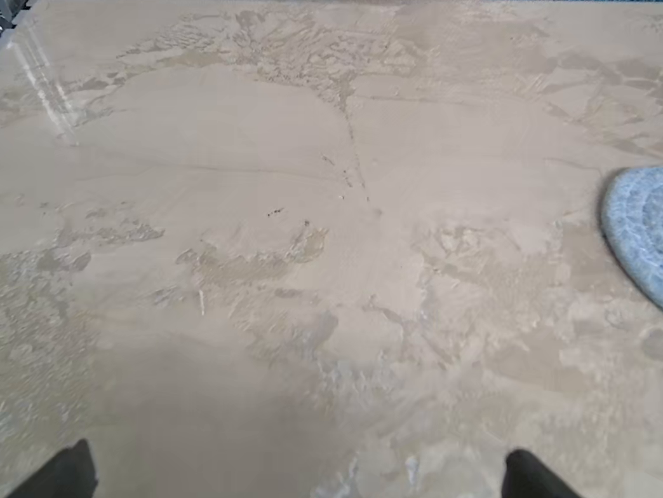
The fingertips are 0.06 m off the table.
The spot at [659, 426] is 0.00 m above the table.
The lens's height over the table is 0.17 m.
